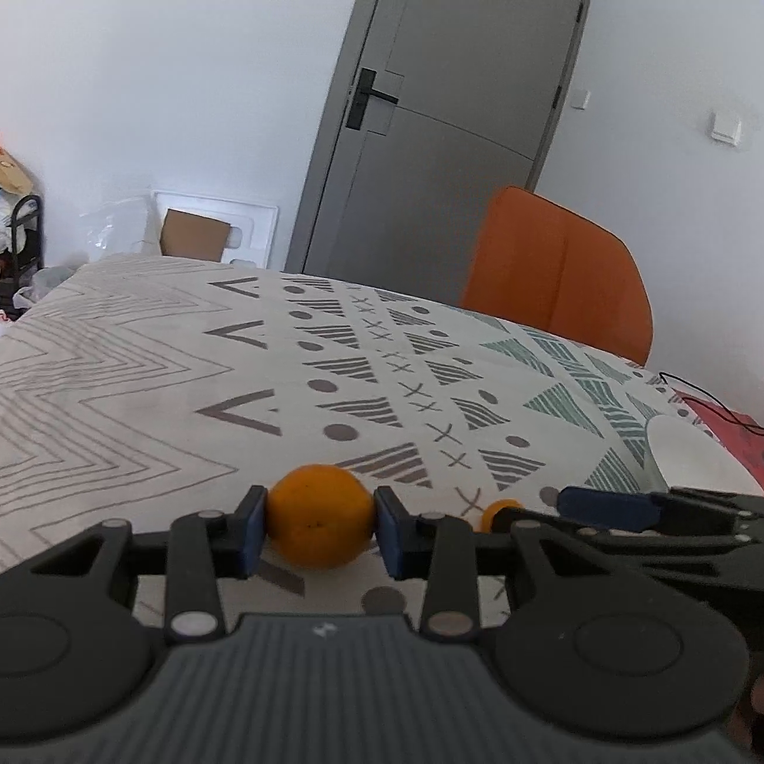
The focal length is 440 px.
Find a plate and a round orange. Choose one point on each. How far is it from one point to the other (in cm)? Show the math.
Plate: pixel (693, 453), depth: about 28.1 cm
Round orange: pixel (321, 516), depth: about 12.9 cm
Offset across the image: about 32.8 cm
Depth offset = 28.1 - 12.9 = 15.2 cm
Straight-line distance = sqrt(offset across the image^2 + depth offset^2) = sqrt(32.8^2 + 15.2^2) = 36.2 cm
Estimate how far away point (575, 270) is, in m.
0.716
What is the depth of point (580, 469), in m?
0.255
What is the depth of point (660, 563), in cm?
9.2
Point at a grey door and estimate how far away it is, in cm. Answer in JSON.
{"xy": [446, 136], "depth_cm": 135.4}
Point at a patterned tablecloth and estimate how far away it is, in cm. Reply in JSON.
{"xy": [105, 377], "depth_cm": 22.1}
